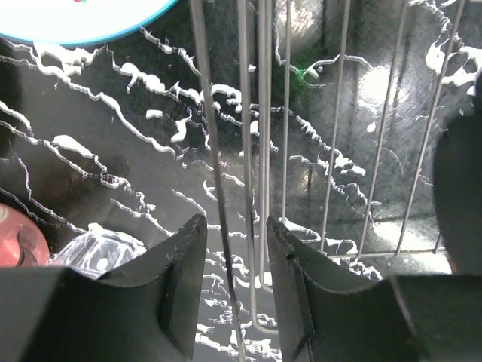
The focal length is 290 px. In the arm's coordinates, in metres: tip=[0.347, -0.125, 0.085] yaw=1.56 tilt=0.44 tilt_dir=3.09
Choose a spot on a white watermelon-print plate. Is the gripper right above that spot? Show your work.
White watermelon-print plate: pixel (59, 22)
Going straight down, the gripper lands at: (237, 168)
Gap right in the picture ≈ -0.099 m
Gap up in the picture ≈ 0.092 m
Picture right, in the arm's axes = (cos(yaw), sin(yaw)) = (cos(1.56), sin(1.56)) = (0.011, 1.000)
Picture up, in the arm's axes = (-sin(yaw), cos(yaw)) = (-1.000, 0.011)
Move = gap right × picture right + gap up × picture up = -0.099 × (0.011, 1.000) + 0.092 × (-1.000, 0.011) = (-0.093, -0.098) m
Target = tip + move = (0.347, -0.125) + (-0.093, -0.098) = (0.254, -0.223) m
Length of the move = √((-0.093)² + (-0.098)²) = 0.135 m
Lined up (within 0.02 m)? 0.135 ≥ 0.02, so no
